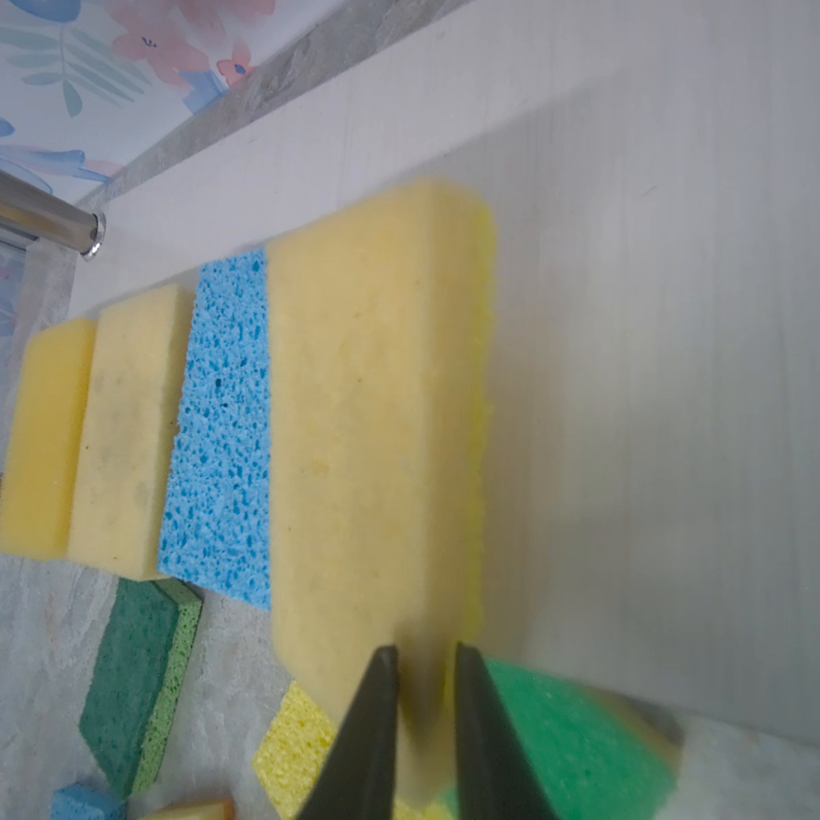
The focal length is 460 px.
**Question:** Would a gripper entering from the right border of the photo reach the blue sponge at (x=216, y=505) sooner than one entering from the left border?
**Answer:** no

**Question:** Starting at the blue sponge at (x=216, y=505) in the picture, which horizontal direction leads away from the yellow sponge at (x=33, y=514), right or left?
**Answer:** right

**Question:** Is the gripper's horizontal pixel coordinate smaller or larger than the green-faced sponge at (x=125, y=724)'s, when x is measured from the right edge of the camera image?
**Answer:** smaller

